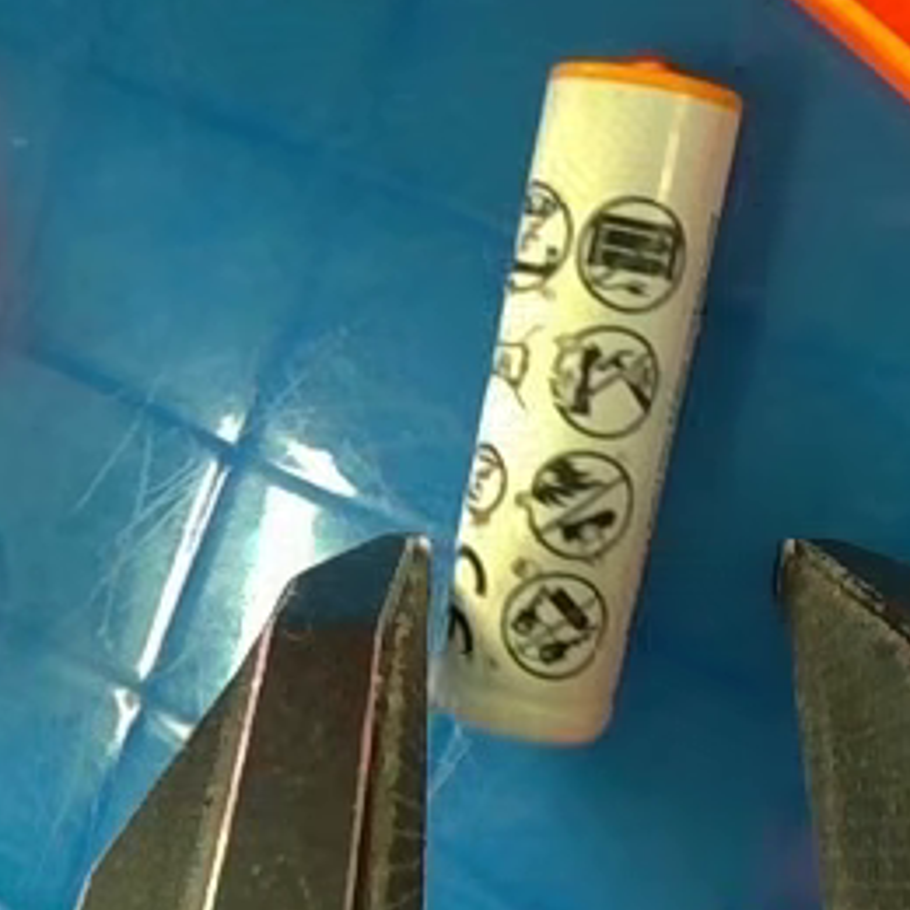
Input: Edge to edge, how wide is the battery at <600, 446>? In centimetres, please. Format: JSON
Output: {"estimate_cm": 1.5}
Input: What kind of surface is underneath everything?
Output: A shiny, scratched blue surface with crossing lines
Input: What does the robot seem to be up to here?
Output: It seems to be positioning its open jaws around a battery to pick it up.
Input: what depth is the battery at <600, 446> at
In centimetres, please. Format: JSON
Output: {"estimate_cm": 10.2}
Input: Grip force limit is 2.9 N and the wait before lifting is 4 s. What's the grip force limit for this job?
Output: 2.9 N
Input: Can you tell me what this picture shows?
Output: A pale battery with an orange end and black circular warning symbols lies on a glossy blue surface between two dark metal gripper jaws, with something orange in the top right corner.
